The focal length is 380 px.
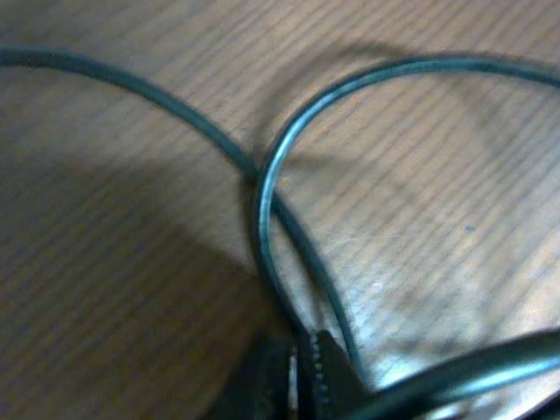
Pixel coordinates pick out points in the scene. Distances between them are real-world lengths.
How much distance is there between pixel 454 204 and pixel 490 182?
0.053ft

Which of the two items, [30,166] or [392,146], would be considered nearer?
[30,166]

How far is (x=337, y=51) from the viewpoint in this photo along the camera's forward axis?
0.380 feet

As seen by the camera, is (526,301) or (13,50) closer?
(13,50)

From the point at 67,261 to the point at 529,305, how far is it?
0.458 ft

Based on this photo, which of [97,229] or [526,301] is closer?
[97,229]

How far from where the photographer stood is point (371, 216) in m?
0.114

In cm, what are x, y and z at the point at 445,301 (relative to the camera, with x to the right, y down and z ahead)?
(5.2, 2.9, 11.6)

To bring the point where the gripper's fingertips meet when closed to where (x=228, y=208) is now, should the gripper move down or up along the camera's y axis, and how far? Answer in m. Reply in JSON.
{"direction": "up", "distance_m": 0.035}

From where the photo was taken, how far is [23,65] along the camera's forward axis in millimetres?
98

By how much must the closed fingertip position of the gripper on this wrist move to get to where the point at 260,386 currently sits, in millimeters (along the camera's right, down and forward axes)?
(-6, -3, -29)

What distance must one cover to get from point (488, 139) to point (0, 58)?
0.143 m

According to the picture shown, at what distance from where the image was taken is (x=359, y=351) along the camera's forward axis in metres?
0.109

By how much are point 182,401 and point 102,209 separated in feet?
0.177

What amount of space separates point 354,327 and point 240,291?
3.5 centimetres

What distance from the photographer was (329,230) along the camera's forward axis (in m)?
0.111

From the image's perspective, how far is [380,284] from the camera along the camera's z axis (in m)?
0.112

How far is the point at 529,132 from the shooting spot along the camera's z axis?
0.127 m

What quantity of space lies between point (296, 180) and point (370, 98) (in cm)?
3.6

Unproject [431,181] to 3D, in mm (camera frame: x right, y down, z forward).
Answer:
(48, -9, 119)

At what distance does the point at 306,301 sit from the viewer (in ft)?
0.351

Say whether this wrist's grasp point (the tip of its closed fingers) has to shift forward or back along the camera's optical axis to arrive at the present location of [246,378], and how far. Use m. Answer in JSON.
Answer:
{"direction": "back", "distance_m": 0.028}

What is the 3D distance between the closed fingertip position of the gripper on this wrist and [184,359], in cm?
2.9

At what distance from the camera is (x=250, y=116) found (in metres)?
0.109

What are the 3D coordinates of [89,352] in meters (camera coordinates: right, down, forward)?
(-0.047, 0.036, 0.095)
